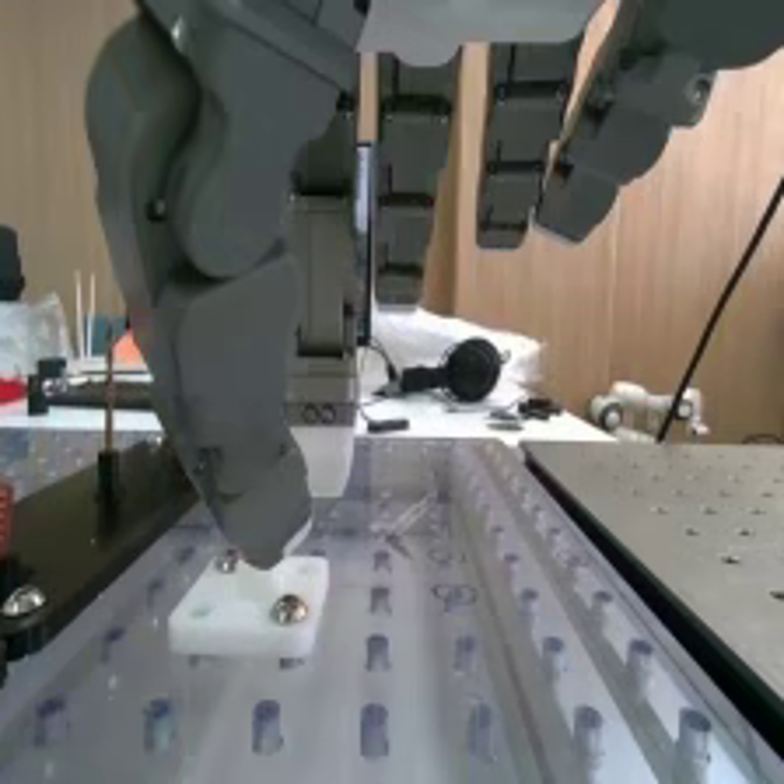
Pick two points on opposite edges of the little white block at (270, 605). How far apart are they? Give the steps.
True size ≈ 4.0 cm
Opposite edges: (180, 602), (320, 608)
Size in the image = √((320 − 180)² + (608 − 602)²) = 140 px
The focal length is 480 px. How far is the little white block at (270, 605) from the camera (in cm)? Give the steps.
Distance from the camera = focal length × true size ÷ size in the image = 480 × 4.0 ÷ 140 = 13.7 cm
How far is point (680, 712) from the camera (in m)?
0.114
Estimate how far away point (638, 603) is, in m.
0.156
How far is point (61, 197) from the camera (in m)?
2.720
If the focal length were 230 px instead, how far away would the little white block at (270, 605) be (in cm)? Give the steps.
Distance from the camera = focal length × true size ÷ size in the image = 230 × 4.0 ÷ 140 = 6.6 cm
